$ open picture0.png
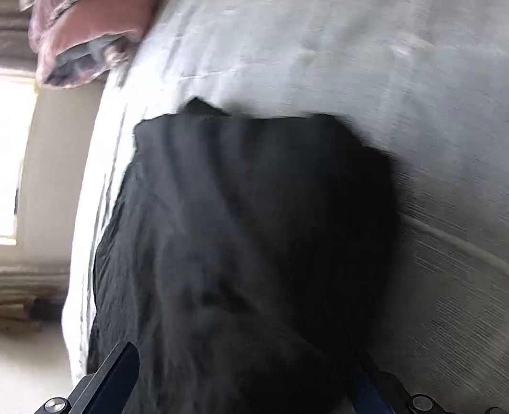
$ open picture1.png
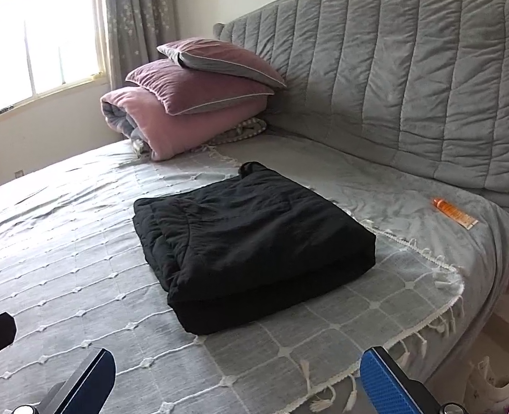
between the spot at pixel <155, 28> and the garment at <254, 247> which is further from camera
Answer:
The spot at pixel <155, 28>.
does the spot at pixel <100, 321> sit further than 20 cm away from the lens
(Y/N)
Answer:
Y.
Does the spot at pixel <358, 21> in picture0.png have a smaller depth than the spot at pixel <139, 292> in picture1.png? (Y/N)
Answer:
Y.
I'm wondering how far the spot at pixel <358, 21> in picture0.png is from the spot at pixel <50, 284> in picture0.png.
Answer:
Approximately 274.5 cm.
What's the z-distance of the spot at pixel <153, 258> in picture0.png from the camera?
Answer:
Approximately 19.1 cm.
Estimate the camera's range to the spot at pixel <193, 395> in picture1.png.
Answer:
Approximately 26.0 cm.
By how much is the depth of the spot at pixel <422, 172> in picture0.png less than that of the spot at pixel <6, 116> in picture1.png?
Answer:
180.5 cm.
